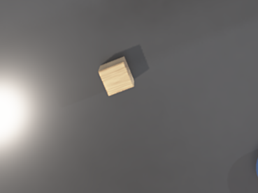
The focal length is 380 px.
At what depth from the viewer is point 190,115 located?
0.45m

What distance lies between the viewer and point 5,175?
0.47 m

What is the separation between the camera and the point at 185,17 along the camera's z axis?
16.19 inches

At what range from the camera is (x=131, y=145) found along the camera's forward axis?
0.46m

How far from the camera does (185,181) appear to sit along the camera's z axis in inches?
18.53

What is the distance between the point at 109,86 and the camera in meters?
0.40

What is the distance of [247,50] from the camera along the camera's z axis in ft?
1.39

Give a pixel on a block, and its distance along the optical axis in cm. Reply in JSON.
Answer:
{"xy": [116, 76], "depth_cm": 40.1}
